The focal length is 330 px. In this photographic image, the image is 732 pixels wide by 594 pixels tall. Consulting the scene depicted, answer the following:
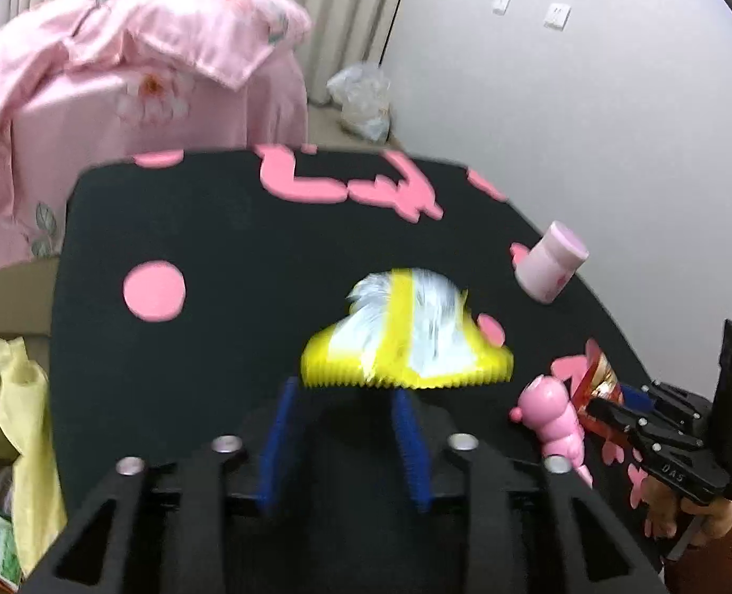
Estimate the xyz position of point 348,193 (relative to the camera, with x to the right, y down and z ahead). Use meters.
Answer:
(-0.016, -0.096, 0.292)

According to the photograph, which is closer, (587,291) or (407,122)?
(587,291)

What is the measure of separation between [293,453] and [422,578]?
0.292 feet

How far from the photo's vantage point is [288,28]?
1.116ft

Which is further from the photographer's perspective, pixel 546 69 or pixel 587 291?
pixel 546 69

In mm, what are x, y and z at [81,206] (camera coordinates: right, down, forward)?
(-223, -75, 177)

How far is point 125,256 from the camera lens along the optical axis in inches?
6.48

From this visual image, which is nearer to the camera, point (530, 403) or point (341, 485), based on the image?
point (341, 485)

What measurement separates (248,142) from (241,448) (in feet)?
1.256

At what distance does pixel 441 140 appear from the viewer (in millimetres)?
1266

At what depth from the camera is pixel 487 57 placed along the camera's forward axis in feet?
2.965

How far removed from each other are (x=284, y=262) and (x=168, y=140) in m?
0.274

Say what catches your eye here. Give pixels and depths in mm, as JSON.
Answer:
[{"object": "jar", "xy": [551, 269], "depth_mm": 275}, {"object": "yellow snack wrapper", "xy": [408, 338], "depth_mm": 132}, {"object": "pouch", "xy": [596, 377], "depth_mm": 202}, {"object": "toy", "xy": [554, 417], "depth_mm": 162}]

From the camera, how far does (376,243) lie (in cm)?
25.6

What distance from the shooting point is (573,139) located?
0.671 meters

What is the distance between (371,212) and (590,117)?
0.771 metres

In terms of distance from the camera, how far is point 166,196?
0.212 metres

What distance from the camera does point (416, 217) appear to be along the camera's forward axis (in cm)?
30.8
